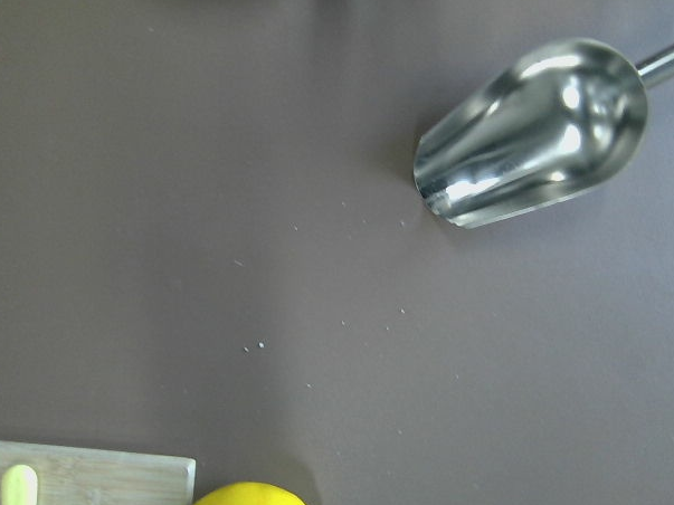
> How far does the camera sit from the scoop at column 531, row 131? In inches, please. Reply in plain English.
The z-distance from the camera to the scoop at column 531, row 131 is 13.2 in.
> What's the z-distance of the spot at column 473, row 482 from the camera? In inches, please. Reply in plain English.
Looking through the camera, the spot at column 473, row 482 is about 14.6 in away.
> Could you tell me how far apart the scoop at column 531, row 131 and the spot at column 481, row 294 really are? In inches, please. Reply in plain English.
As the crow flies, the scoop at column 531, row 131 to the spot at column 481, row 294 is 4.6 in.
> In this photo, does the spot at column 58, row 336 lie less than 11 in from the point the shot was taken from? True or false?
False.
